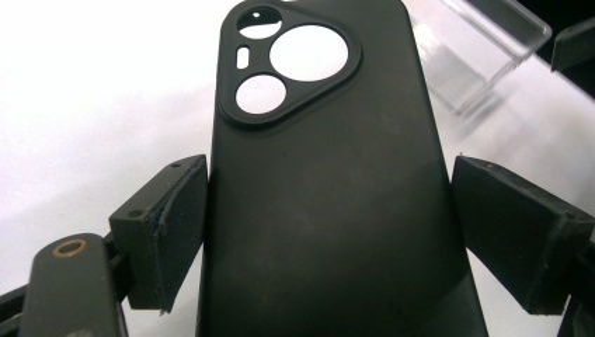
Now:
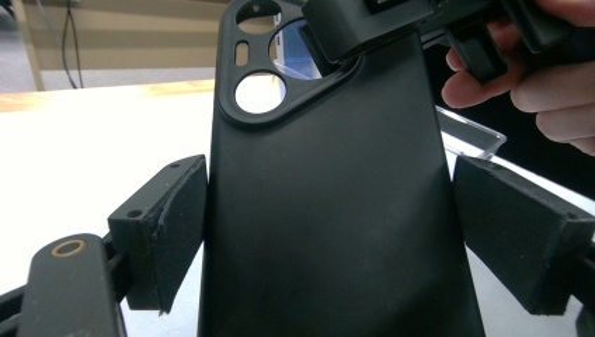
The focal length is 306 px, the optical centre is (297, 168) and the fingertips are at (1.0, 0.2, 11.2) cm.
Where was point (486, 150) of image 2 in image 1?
[526, 48]
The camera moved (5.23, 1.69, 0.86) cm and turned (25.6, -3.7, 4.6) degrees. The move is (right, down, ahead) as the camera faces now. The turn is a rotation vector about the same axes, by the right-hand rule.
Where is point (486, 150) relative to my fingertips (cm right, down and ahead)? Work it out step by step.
In image 1: (526, 48)
Lens distortion: small
Without the rotation = (526, 48) rotated by (-25.6, 3.7, -4.6) degrees = (533, 170)
Shift in x = 533 − 486 = 47 px
Pixels from centre = 533 − 297 = 236 px
Depth = (focal length × move right − pixels from centre × move ahead) / shift = (306 × 5.23 − 236 × 0.86) / 47 = (1600.38 − 202.96) / 47 = 1397.42 / 47 = 29.7 cm
Right of the camera ≈ 18.5 cm
Down from the camera ≈ -1.8 cm
Offset = (right, down, depth) − fingertips = (18.5, -1.8, 29.7) − (1.0, 0.2, 11.2) = (17.5, -2.0, 18.5) cm
Between the fingers? no
